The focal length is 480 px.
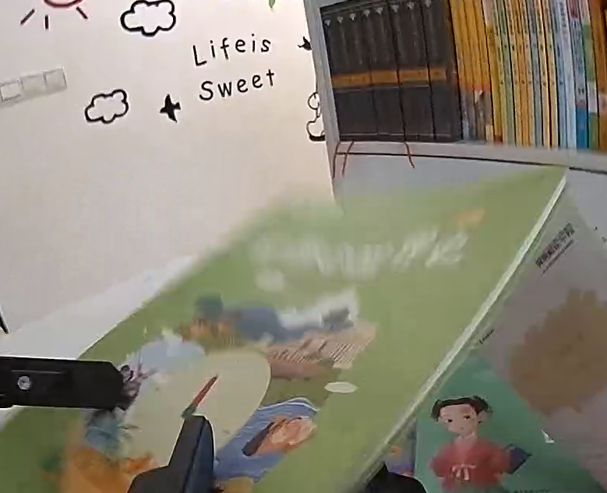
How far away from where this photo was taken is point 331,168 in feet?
2.675

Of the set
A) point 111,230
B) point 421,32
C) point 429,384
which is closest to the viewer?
point 429,384

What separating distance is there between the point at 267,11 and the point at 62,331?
1.849m

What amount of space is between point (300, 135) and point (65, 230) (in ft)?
3.921

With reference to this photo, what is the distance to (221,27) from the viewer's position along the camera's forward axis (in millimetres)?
1898

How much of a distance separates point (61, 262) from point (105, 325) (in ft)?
3.499

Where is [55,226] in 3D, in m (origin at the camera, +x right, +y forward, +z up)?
(-0.869, 1.541, 0.092)

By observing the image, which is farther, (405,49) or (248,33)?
(248,33)

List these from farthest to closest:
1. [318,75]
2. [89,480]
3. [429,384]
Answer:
[318,75] → [89,480] → [429,384]

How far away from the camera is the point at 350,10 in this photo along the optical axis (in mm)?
699

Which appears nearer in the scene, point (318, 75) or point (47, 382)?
point (47, 382)

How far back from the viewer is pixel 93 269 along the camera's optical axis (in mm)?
1662

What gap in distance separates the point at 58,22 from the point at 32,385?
171.4 centimetres

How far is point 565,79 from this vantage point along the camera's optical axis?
1.762 ft

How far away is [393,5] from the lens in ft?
2.108

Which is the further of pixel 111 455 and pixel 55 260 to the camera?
pixel 55 260

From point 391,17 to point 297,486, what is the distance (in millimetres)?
700

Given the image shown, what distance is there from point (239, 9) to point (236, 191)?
83.2cm

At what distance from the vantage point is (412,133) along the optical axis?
70.0cm

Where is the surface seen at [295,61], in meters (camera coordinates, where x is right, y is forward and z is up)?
(-0.027, 2.200, 0.897)

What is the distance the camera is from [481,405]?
14.96 inches

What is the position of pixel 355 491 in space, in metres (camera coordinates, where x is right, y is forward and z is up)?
(0.011, 0.087, -0.049)

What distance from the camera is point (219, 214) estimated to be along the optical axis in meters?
2.019
